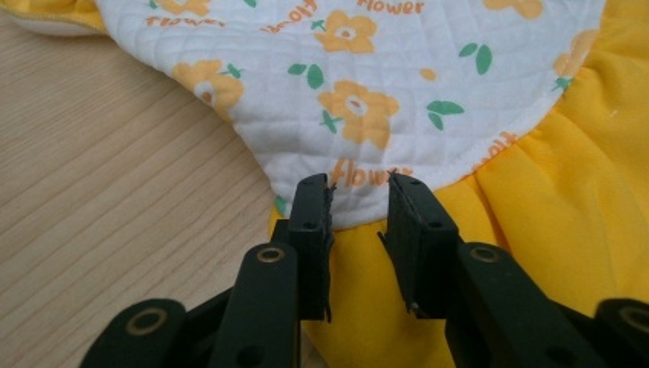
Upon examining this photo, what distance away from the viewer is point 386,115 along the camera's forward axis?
121mm

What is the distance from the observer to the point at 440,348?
8.4 cm

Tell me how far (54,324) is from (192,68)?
93mm

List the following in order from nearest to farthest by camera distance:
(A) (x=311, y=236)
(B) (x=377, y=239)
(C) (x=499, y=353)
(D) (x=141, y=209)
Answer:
(C) (x=499, y=353), (A) (x=311, y=236), (B) (x=377, y=239), (D) (x=141, y=209)

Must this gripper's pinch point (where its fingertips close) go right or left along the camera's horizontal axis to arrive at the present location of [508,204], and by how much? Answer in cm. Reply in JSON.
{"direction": "right", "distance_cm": 5.1}

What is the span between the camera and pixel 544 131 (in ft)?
0.41

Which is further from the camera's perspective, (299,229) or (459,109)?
(459,109)

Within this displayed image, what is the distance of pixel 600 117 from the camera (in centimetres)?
12.2

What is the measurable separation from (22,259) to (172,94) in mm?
81

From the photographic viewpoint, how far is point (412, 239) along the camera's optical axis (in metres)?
0.08

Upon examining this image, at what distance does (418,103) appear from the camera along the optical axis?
0.411 feet

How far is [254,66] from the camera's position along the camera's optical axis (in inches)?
4.06

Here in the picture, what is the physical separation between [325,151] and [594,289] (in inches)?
3.09

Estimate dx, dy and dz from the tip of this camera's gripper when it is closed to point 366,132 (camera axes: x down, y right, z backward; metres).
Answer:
(-0.025, 0.004, 0.003)

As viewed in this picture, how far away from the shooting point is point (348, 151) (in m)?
0.10

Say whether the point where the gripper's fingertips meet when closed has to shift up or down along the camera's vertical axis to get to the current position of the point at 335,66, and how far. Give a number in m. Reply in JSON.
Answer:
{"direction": "up", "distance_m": 0.048}

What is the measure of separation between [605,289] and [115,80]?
0.19 m

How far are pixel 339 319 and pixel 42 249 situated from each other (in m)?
0.11

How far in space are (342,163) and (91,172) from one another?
0.331ft

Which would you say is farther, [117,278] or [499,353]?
[117,278]

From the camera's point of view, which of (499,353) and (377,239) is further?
(377,239)

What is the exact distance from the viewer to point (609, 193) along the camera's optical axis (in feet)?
0.35

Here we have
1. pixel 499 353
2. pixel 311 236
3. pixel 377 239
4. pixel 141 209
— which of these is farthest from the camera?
pixel 141 209

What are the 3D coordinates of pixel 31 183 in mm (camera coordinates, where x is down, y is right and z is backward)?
(0, -113, -127)

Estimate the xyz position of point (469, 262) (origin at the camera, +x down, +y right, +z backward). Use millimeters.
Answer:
(16, 29, -66)

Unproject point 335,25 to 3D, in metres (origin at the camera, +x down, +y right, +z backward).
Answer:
(-0.070, 0.005, -0.146)

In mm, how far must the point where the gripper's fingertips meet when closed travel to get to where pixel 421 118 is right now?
42
